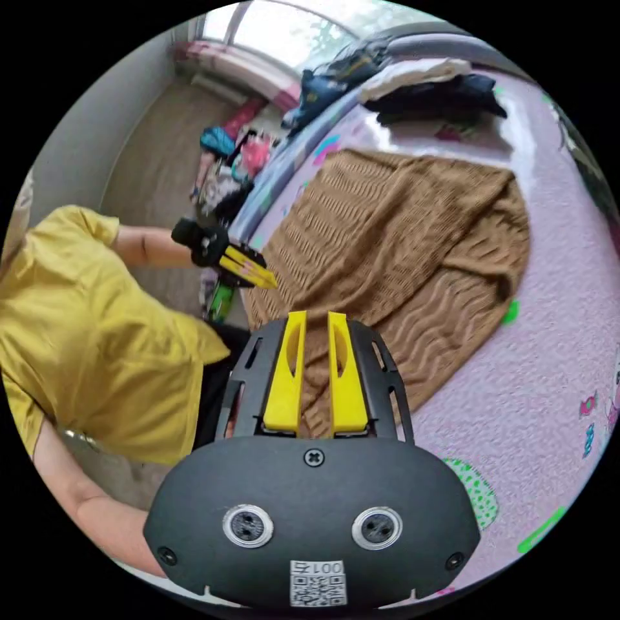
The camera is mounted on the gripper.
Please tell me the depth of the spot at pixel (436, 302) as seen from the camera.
~19cm
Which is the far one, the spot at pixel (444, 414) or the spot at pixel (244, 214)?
The spot at pixel (244, 214)
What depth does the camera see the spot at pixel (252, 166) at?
~113cm
